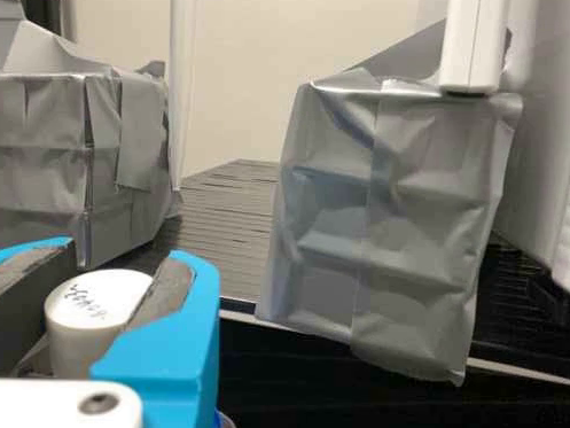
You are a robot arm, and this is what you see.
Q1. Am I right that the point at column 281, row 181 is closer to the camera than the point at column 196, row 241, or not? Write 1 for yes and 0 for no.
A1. 1

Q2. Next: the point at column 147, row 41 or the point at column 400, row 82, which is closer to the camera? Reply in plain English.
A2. Pretty sure it's the point at column 400, row 82.

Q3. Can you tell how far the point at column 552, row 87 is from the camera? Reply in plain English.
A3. The depth is 22.8 centimeters.

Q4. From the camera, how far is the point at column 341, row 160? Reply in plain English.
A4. Around 20.2 centimeters.

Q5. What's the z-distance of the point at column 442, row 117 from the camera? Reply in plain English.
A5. It's 18.6 centimeters away.

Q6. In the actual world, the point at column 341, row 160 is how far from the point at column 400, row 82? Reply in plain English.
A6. My estimate is 3.6 centimeters.

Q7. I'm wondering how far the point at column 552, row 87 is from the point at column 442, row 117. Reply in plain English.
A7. Looks like 7.6 centimeters.

